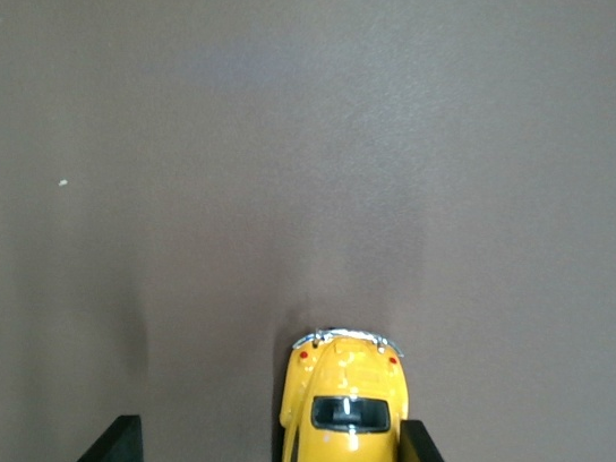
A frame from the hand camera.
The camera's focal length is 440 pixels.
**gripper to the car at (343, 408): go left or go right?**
right

